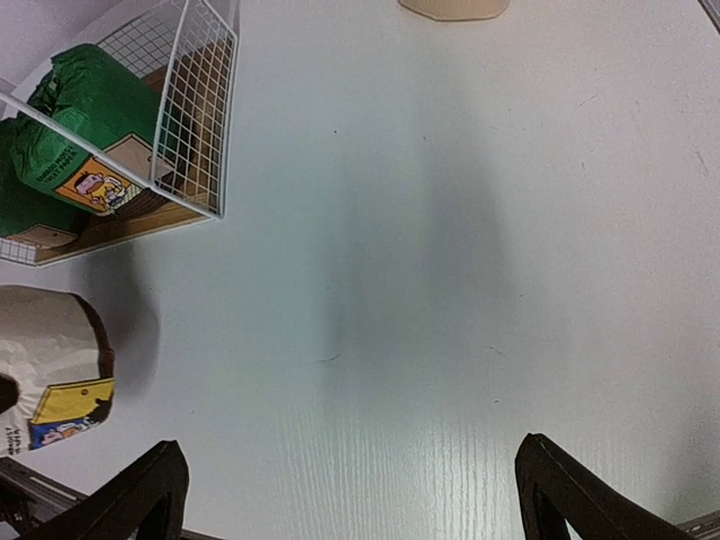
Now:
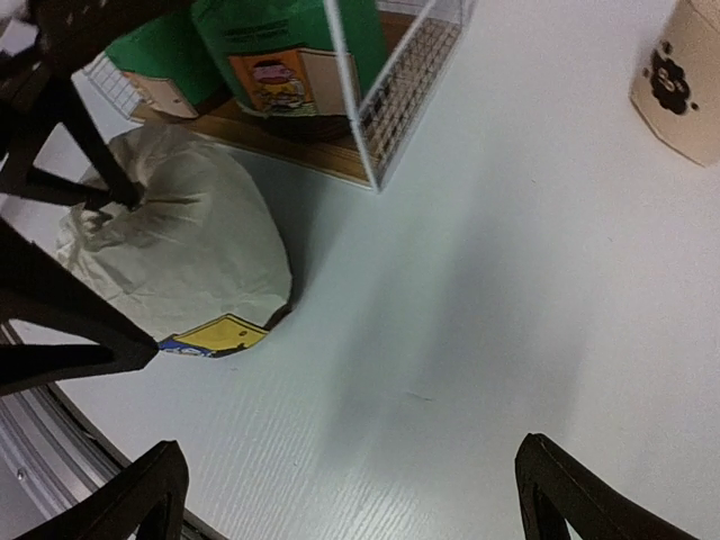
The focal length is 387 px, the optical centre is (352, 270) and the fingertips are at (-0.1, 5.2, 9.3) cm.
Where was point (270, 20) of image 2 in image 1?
[59, 152]
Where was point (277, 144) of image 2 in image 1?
[136, 225]
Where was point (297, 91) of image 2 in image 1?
[115, 184]
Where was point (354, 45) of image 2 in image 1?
[131, 122]
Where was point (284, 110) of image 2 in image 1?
[118, 201]
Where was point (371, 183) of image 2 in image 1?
[207, 215]
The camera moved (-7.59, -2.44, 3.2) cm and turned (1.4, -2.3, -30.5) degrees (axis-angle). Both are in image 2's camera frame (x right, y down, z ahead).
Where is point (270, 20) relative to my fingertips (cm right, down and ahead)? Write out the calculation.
In image 1: (59, 152)
Lens distortion: too large to triangulate
Depth ≈ 17.4 cm
Right of the camera ≈ -4.4 cm
Down from the camera ≈ -13.3 cm
Offset = (right, down, depth) - fingertips = (-4.4, -13.3, 17.4) - (-0.1, 5.2, 9.3) = (-4.3, -18.5, 8.1) cm
Is that point where the fingertips would close? no
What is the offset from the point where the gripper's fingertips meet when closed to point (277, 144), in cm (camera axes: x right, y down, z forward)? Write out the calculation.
In image 1: (136, 225)
Lens distortion: too large to triangulate
Depth ≈ 28.6 cm
Right of the camera ≈ -5.8 cm
Down from the camera ≈ -9.8 cm
Offset = (right, down, depth) - fingertips = (-5.8, -9.8, 28.6) - (-0.1, 5.2, 9.3) = (-5.7, -15.0, 19.3) cm
Is that point where the fingertips would close? no
